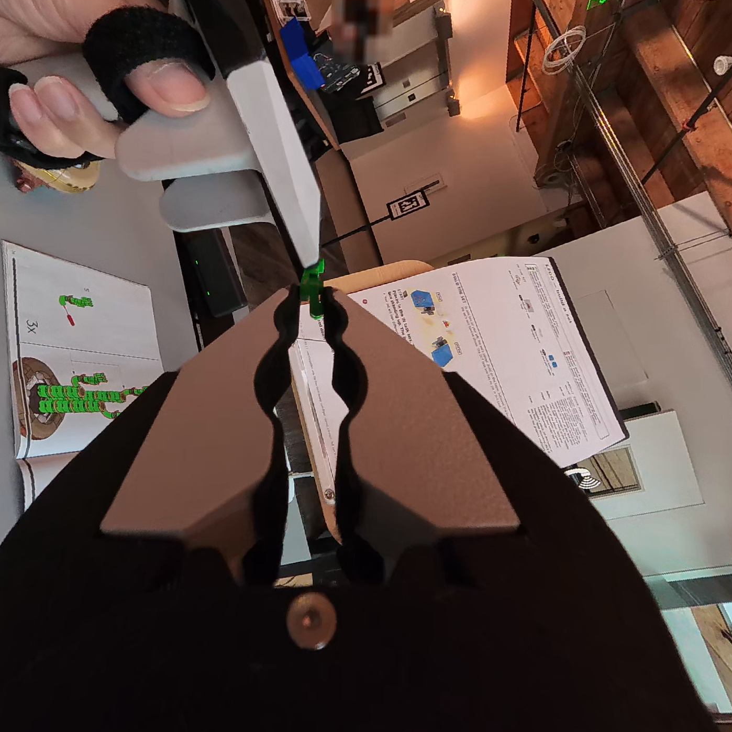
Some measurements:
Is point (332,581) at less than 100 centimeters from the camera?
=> yes
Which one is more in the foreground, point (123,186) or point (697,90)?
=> point (123,186)
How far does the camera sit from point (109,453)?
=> around 7.3 centimeters
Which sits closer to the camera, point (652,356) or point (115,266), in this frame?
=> point (115,266)
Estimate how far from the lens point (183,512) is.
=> around 6.6 centimeters
